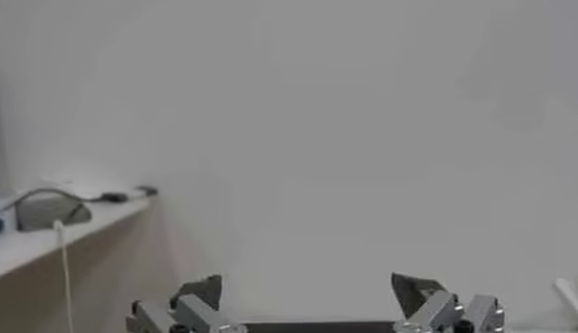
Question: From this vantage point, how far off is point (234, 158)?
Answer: 669mm

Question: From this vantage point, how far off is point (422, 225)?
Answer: 630mm

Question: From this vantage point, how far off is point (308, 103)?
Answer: 642mm

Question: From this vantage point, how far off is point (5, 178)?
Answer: 743mm

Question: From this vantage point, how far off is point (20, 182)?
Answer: 739mm

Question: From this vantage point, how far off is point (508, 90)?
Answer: 593mm

